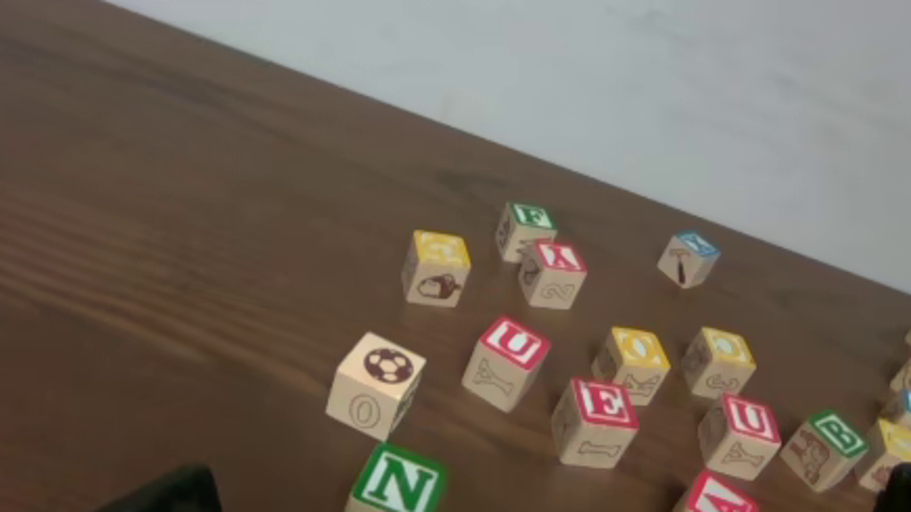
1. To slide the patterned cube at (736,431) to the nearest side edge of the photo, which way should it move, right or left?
right
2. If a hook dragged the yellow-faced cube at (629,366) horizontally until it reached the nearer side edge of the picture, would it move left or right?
right
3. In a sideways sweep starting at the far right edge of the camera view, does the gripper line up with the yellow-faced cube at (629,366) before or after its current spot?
before
